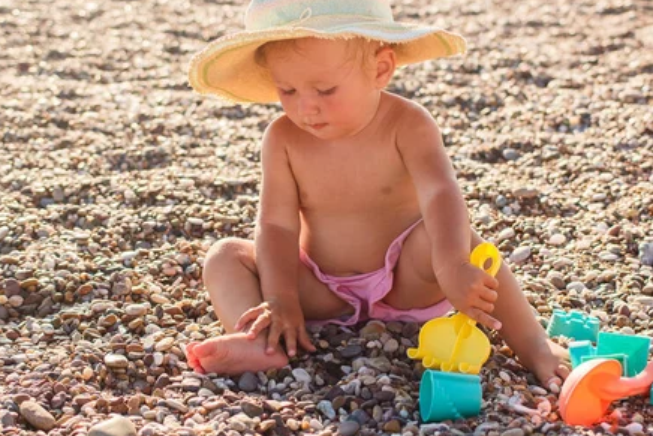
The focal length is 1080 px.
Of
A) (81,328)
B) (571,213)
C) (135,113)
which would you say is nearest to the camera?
(81,328)

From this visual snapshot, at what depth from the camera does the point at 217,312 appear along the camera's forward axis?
10.2 feet

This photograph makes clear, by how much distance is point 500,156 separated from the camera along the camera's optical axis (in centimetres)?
455

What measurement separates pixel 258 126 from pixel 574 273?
6.50 feet

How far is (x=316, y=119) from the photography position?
2.84 metres

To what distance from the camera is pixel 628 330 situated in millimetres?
3113

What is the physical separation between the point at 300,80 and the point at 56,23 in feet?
14.3

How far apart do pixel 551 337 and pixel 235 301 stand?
90cm

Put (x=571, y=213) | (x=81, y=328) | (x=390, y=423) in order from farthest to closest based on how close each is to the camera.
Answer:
(x=571, y=213) > (x=81, y=328) > (x=390, y=423)

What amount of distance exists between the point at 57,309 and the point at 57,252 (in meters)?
0.32

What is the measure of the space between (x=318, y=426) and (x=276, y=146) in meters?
0.88

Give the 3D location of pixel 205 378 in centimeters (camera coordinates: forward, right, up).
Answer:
(284, -31, -42)

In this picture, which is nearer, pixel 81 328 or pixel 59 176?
pixel 81 328

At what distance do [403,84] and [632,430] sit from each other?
327 centimetres

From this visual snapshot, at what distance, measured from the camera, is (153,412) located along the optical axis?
2.64m

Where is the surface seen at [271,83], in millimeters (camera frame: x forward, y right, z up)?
(3153, -159, 392)

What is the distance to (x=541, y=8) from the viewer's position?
7115mm

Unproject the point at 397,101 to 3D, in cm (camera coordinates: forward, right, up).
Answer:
(305, 20, 33)

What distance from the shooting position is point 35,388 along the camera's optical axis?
2.75 meters

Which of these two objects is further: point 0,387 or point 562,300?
point 562,300

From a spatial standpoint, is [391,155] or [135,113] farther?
[135,113]

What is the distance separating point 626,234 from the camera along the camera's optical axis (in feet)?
12.0

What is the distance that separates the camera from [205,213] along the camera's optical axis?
3938 mm
